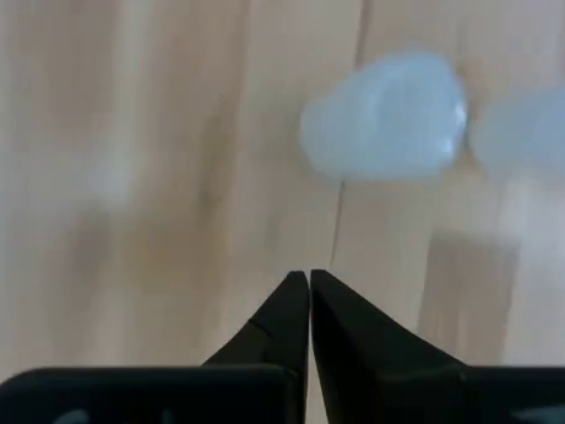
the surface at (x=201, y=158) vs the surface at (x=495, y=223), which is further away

the surface at (x=495, y=223)

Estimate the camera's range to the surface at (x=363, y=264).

165 mm

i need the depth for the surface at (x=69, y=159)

139 mm

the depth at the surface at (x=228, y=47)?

147 mm

